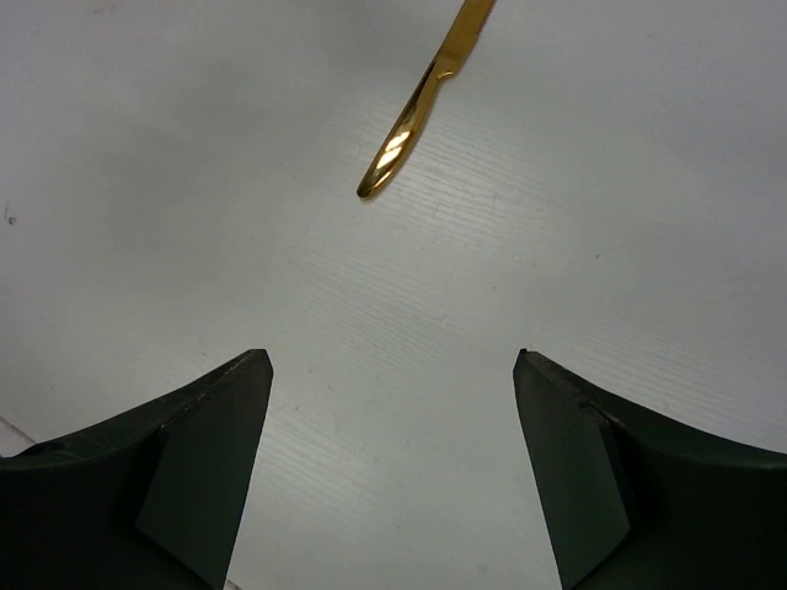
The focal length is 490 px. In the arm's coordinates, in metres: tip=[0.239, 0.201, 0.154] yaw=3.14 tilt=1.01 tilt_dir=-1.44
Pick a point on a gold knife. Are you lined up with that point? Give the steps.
Gold knife: pixel (458, 46)
Going straight down, the gripper lands at: (447, 360)
Gap right in the picture ≈ 0.013 m
Gap up in the picture ≈ 0.206 m
Picture right, in the arm's axes = (cos(yaw), sin(yaw)) = (cos(3.14), sin(3.14)) = (-1.000, 0.002)
Picture up, in the arm's axes = (-sin(yaw), cos(yaw)) = (-0.002, -1.000)
Move = gap right · picture right + gap up · picture up = 0.013 · (-1.000, 0.002) + 0.206 · (-0.002, -1.000) = (-0.013, -0.206) m
New position = tip + move = (0.239, 0.201) + (-0.013, -0.206) = (0.226, -0.005) m
Distance to move = √((-0.013)² + (-0.206)²) = 0.206 m
Lined up (within 0.02 m)? 0.206 ≥ 0.02, so no
